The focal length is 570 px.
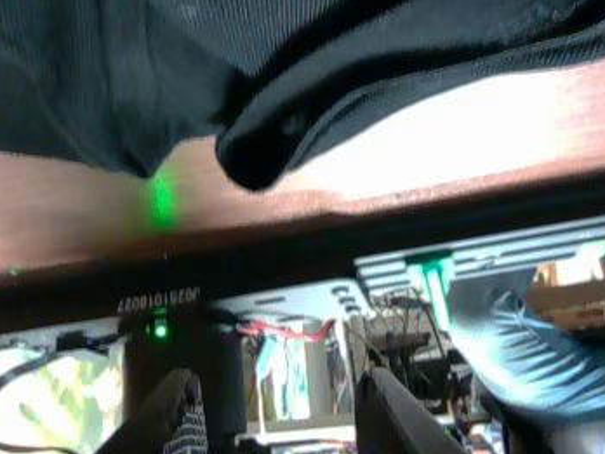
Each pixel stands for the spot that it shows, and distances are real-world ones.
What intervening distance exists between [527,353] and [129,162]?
112.7 cm

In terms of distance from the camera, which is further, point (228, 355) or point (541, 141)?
point (228, 355)

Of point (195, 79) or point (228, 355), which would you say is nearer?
point (195, 79)

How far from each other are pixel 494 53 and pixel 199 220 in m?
0.169

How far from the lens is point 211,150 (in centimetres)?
20.2

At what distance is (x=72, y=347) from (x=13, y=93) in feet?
0.669

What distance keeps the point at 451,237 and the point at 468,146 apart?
0.056 metres

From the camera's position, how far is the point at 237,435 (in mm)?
296

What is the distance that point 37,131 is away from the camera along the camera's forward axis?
0.154 m

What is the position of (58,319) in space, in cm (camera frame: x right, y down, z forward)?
(-12.6, 4.7, 28.9)

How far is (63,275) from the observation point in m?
0.296

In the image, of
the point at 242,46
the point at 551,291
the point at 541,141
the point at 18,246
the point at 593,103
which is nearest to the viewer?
the point at 242,46

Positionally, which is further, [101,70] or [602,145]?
[602,145]

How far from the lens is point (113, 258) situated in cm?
28.7

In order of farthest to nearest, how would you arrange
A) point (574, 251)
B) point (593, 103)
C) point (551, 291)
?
point (551, 291) → point (574, 251) → point (593, 103)

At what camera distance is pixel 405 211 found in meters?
0.268

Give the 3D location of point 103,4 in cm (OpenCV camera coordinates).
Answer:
(-3.9, -4.3, 10.6)

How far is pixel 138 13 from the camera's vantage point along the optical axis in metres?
0.110

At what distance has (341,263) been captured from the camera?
0.268 m

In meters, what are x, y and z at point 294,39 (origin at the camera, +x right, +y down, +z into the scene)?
(-0.002, -0.039, 0.116)

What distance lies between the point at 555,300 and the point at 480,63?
44.90 inches

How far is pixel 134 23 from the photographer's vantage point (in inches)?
4.40

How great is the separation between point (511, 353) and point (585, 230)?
0.953m
